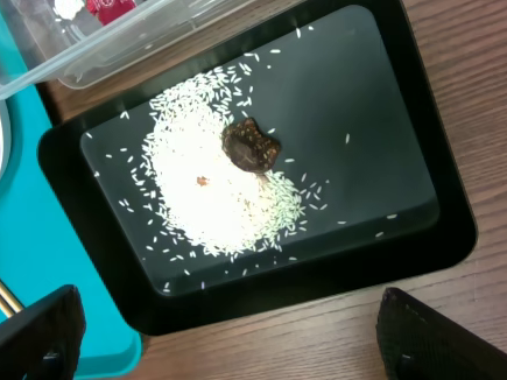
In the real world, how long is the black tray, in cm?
27.1
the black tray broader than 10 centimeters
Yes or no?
Yes.
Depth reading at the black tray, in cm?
25.8
